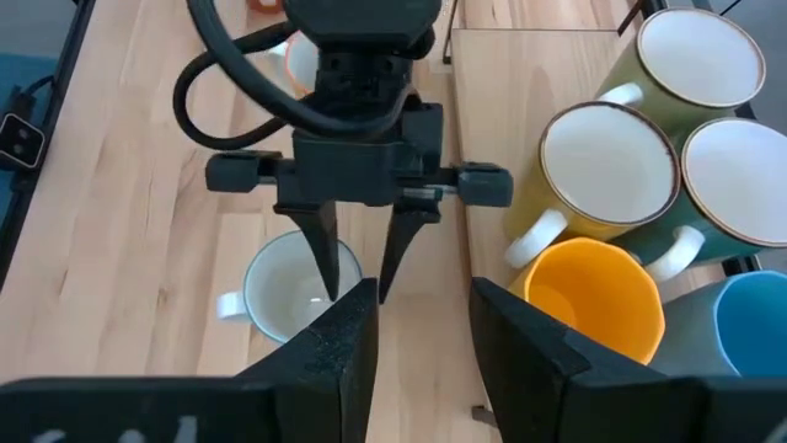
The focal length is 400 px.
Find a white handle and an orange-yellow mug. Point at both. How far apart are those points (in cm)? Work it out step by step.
White handle: pixel (531, 244), depth ≈ 26.3 cm
Orange-yellow mug: pixel (585, 283), depth ≈ 30.6 cm
Gap in the image plane ≈ 6.6 cm
Depth gap = 30.6 - 26.3 = 4.3 cm
Straight-line distance = √(gap in the image plane² + depth gap²) = √(6.6² + 4.3²) = 7.9 cm
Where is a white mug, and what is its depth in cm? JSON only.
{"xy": [279, 278], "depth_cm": 31.2}
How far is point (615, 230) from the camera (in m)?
0.255
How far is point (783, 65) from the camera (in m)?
1.645
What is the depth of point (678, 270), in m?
0.263
